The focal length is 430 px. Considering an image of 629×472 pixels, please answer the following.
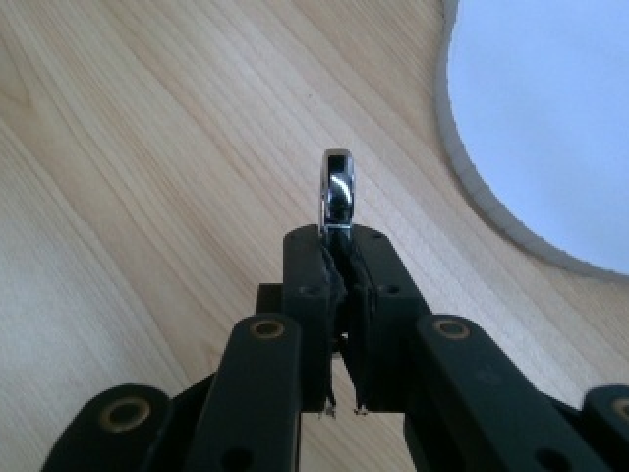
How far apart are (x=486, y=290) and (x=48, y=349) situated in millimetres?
188

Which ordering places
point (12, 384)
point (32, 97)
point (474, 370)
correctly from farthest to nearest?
point (32, 97), point (12, 384), point (474, 370)

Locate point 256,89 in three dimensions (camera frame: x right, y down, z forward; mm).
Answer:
(-27, -68, 198)

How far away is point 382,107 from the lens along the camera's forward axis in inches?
7.82

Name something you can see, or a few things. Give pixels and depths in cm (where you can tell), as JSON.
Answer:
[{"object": "wooden table", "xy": [77, 148], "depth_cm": 18.9}, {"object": "small shiny metal ring", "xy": [337, 193]}]

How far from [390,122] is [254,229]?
7.9 centimetres

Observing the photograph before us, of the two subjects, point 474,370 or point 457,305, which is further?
point 457,305

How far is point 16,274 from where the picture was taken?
0.18 m

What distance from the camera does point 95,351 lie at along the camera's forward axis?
0.574ft

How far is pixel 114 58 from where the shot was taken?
19.8cm

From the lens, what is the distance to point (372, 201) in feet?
0.63

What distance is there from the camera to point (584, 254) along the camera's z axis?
0.18 m

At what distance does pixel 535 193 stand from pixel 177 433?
0.561 feet

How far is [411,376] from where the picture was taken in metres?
0.08

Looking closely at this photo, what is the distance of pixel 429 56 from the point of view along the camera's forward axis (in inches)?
8.04

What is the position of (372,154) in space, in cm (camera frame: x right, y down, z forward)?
(2.6, -3.7, 19.5)

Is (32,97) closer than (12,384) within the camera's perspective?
No
